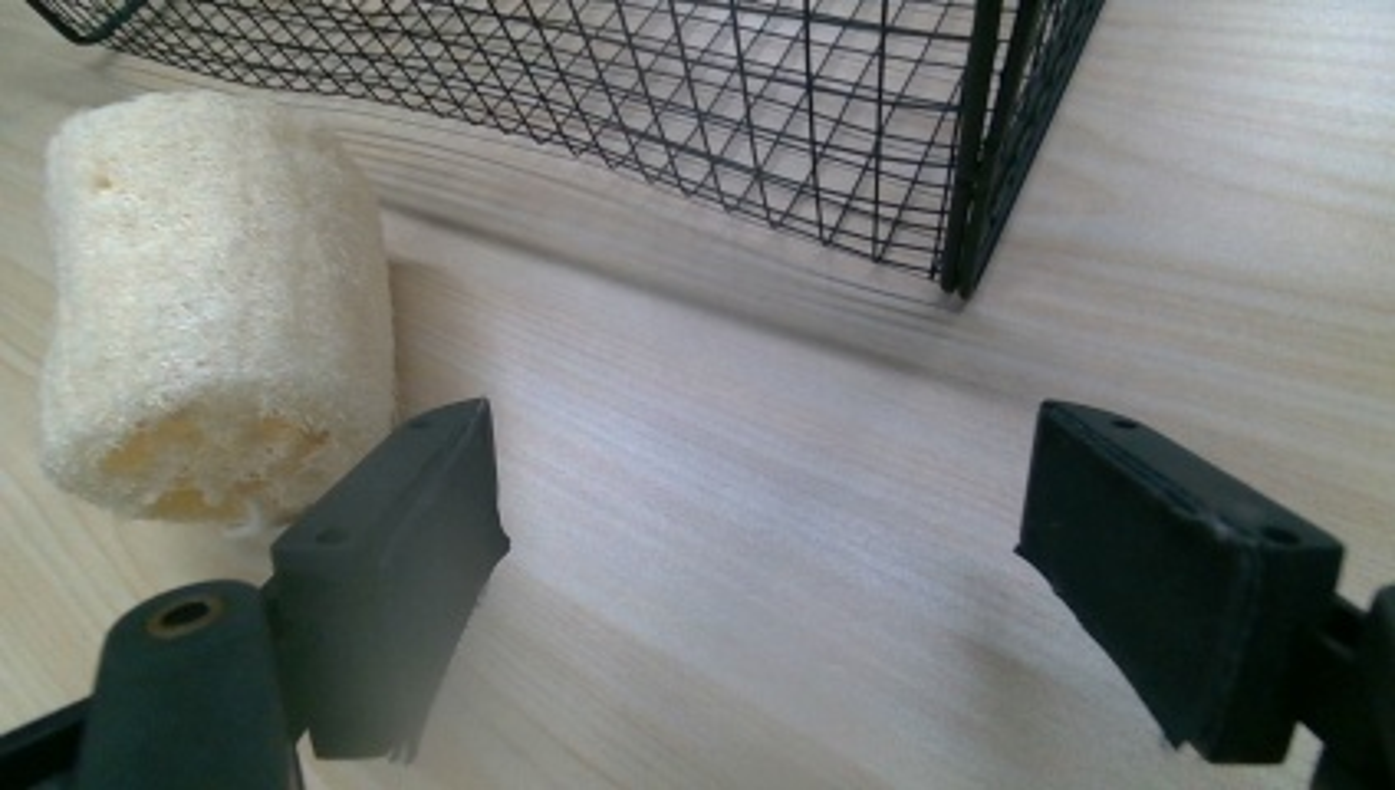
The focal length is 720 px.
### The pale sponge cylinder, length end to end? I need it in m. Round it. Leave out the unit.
0.09

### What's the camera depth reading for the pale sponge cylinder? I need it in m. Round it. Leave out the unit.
0.12

